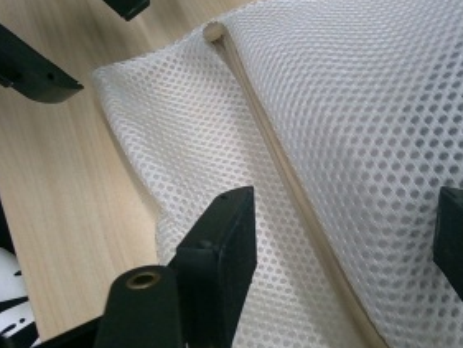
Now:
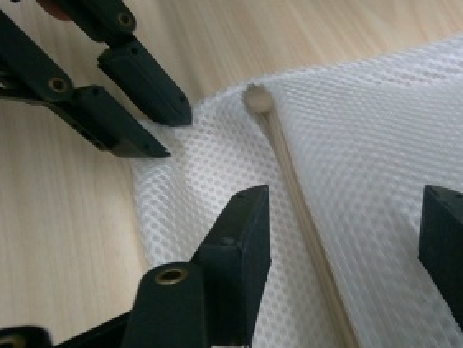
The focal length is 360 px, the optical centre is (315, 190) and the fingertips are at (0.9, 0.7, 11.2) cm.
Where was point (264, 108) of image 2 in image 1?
[216, 35]
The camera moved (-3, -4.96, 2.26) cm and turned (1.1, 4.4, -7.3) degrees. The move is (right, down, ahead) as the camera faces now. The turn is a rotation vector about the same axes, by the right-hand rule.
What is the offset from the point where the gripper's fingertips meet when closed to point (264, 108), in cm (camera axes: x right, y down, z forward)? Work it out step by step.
In image 1: (216, 35)
Lens distortion: small
Corrected for the turn = (216, 35) rotated by (-1.1, -4.4, 7.3) degrees = (207, 27)
Parallax in y = 27 - 108 = -81 px
Pixels from centre = 27 - 190 = -163 px
Depth = (focal length * move down - pixels from centre * move ahead) / parallax = (360 * (-4.96) - (-163) * 2.26) / (-81) = (-1785.6 - (-368.38)) / (-81) = -1417.22 / (-81) = 17.5 cm
Right of the camera = (x - centre x) * depth / focal length = (264 - 315) * 17.5 / 360 = -2.5 cm
Down from the camera = (y - centre y) * depth / focal length = (108 - 190) * 17.5 / 360 = -4.0 cm
Offset = (right, down, depth) - fingertips = (-2.5, -4.0, 17.5) - (0.9, 0.7, 11.2) = (-3.4, -4.7, 6.3) cm
If I closed now, would that point be between the fingertips? no
